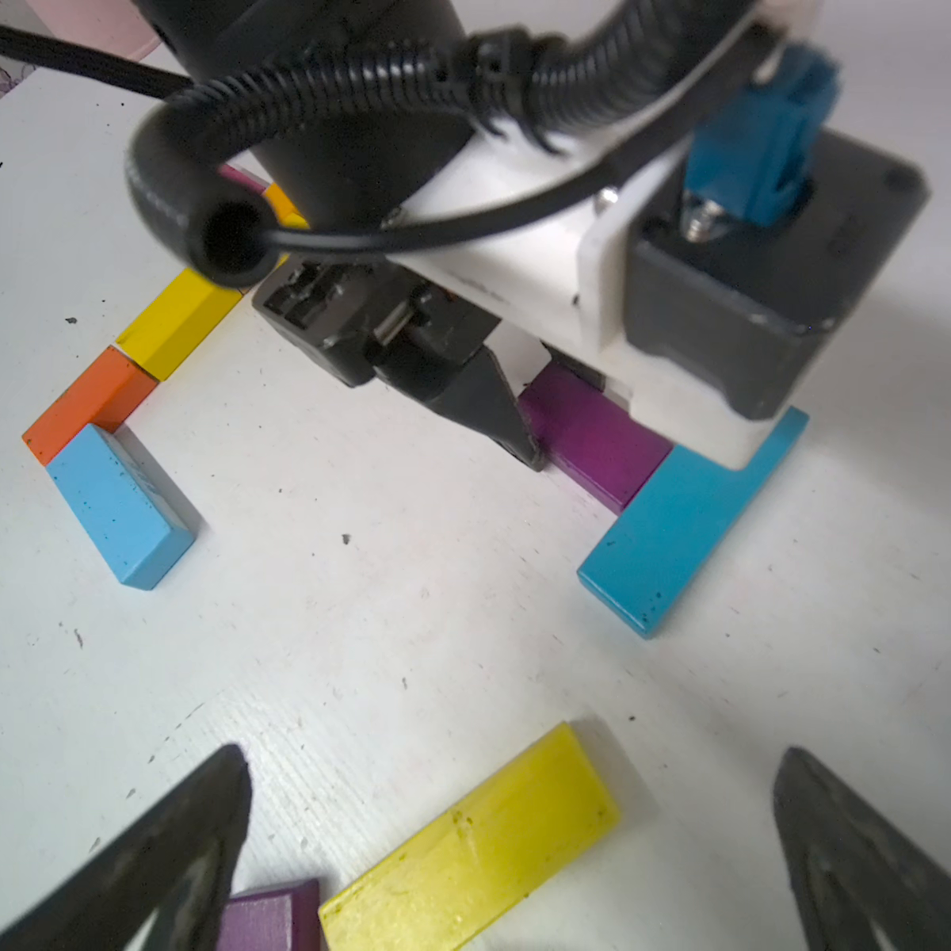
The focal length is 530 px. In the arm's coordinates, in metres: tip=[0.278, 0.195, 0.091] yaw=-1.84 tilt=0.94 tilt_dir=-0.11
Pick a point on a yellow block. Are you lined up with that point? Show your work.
Yellow block: at (466, 848)
Where the gripper would land if lowered straight down: (552, 767)
Error right in the picture ≈ -0.026 m
Error up in the picture ≈ -0.020 m
Picture right, in the arm's axes = (cos(yaw), sin(yaw)) = (cos(-1.84), sin(-1.84)) = (-0.266, -0.964)
Picture up, in the arm's axes = (-sin(yaw), cos(yaw)) = (0.964, -0.266)
Move = error right × picture right + error up × picture up = -0.026 × (-0.266, -0.964) + (-0.020) × (0.964, -0.266) = (-0.012, 0.030) m
New position = tip + move = (0.278, 0.195) + (-0.012, 0.030) = (0.266, 0.225) m
Distance to move = √((-0.012)² + 0.030²) = 0.032 m
Lined up (within 0.02 m)? 0.032 ≥ 0.02, so no
